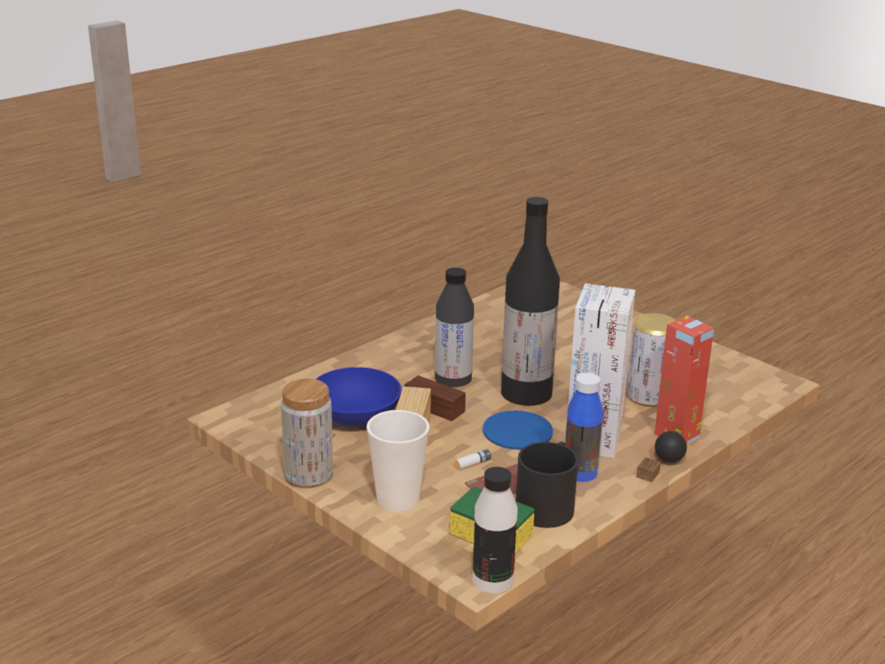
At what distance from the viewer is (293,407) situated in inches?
58.06

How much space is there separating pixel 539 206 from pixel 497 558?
510 millimetres

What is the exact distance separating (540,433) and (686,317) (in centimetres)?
25.4

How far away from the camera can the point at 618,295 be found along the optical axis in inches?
61.01

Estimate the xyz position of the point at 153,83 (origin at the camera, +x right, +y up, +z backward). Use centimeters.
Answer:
(-143.5, 123.3, -591.6)

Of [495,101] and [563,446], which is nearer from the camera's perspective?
[563,446]

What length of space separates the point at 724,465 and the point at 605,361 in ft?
4.966

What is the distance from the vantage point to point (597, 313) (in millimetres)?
1513

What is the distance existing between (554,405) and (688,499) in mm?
1201

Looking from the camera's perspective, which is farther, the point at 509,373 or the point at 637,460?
the point at 509,373

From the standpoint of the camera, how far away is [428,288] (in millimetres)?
3835

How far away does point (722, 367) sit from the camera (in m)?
1.835

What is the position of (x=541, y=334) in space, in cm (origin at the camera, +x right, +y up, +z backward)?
(13.9, -0.4, -167.1)

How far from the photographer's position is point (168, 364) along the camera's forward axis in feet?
10.999

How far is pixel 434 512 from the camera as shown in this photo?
1.485 meters

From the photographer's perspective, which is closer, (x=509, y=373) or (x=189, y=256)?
(x=509, y=373)

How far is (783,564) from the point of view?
260.0cm
